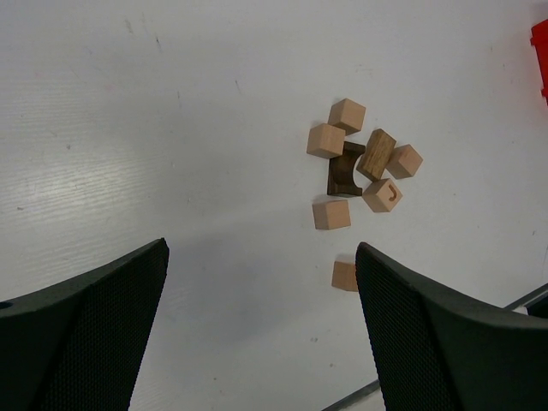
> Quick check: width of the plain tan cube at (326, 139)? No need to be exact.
about 41 millimeters
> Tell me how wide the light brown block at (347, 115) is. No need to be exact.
about 40 millimeters
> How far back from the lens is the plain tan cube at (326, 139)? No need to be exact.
about 367 millimeters
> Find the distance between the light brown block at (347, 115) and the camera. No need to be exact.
about 378 millimeters
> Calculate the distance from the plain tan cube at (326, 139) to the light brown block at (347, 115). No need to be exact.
about 40 millimeters
